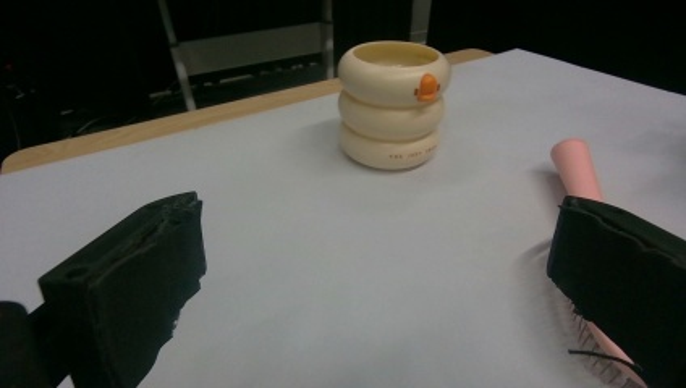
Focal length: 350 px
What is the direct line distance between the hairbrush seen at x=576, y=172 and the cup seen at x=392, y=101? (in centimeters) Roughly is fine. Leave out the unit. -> 16
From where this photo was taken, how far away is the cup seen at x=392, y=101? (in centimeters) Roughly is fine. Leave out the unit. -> 29
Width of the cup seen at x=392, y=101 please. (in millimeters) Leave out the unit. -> 96
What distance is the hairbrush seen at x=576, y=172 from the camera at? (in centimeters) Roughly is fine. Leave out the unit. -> 29
